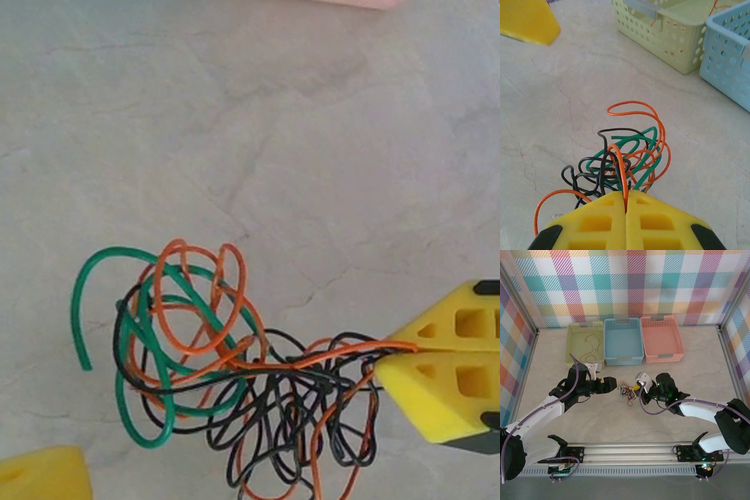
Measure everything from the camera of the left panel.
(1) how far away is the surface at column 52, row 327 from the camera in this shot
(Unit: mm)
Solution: 233
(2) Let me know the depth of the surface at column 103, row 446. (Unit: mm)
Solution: 233
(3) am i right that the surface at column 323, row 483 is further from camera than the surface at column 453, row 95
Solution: no
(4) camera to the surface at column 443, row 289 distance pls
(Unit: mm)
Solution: 415
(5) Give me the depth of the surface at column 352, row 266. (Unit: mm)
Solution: 355
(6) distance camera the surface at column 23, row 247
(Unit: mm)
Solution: 234
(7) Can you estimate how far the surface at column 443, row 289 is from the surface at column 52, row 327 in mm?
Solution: 290
